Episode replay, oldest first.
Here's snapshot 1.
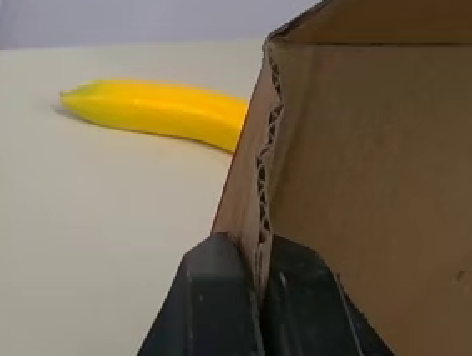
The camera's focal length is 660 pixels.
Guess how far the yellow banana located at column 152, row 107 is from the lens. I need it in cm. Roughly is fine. That's 45 centimeters.
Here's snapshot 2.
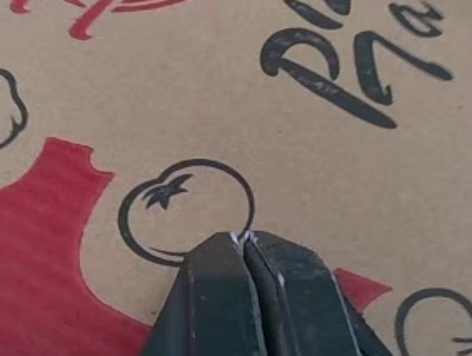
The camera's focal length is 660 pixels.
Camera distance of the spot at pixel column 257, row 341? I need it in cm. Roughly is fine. It's about 7 centimeters away.
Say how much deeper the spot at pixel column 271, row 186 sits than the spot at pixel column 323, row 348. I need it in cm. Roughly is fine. Depth difference is 5 centimeters.
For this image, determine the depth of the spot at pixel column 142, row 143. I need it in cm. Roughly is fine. Estimated at 12 centimeters.
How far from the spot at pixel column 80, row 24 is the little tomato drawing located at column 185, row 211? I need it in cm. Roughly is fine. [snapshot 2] They're about 5 centimeters apart.
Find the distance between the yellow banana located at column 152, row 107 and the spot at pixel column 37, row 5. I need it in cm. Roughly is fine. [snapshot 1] Roughly 36 centimeters in a straight line.
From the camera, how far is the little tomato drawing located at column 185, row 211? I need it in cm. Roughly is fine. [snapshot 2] That's 11 centimeters.
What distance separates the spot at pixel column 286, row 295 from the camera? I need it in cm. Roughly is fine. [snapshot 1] I'd say 7 centimeters.
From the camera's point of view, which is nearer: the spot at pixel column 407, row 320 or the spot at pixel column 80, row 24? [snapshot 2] The spot at pixel column 407, row 320 is closer to the camera.
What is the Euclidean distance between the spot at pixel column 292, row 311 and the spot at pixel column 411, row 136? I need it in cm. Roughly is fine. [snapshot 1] Approximately 8 centimeters.
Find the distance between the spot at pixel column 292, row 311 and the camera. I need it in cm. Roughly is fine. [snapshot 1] Somewhere near 7 centimeters.
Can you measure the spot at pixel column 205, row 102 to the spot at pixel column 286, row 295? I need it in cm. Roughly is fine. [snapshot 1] approx 40 centimeters
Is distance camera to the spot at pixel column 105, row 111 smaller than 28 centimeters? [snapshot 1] No
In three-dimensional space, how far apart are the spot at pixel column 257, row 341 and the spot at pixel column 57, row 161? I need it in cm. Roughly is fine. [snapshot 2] Approximately 6 centimeters.
